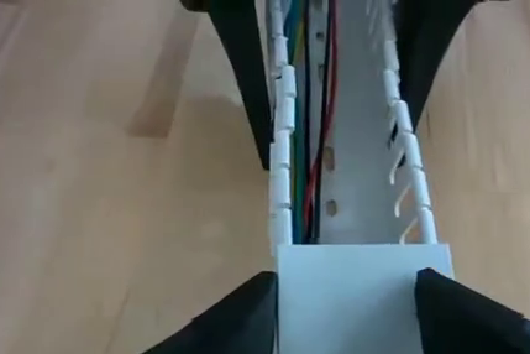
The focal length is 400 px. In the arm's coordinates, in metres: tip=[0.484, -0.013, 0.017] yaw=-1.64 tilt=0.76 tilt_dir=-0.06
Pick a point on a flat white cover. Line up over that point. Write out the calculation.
Flat white cover: at (358, 347)
Spot straight below the gripper: (359, 292)
Gap right in the image ≈ 0.000 m
Gap up in the image ≈ -0.014 m
Image right, in the arm's axes = (cos(yaw), sin(yaw)) = (cos(-1.64), sin(-1.64)) = (-0.069, -0.998)
Image up, in the arm's axes = (-sin(yaw), cos(yaw)) = (0.998, -0.069)
Move = gap right × image right + gap up × image up = 0.000 × (-0.069, -0.998) + (-0.014) × (0.998, -0.069) = (-0.014, 0.001) m
New position = tip + move = (0.484, -0.013) + (-0.014, 0.001) = (0.470, -0.012) m
Distance to move = √((-0.014)² + 0.001²) = 0.014 m
Already lined up (within 0.02 m)? 0.014 < 0.02, so yes
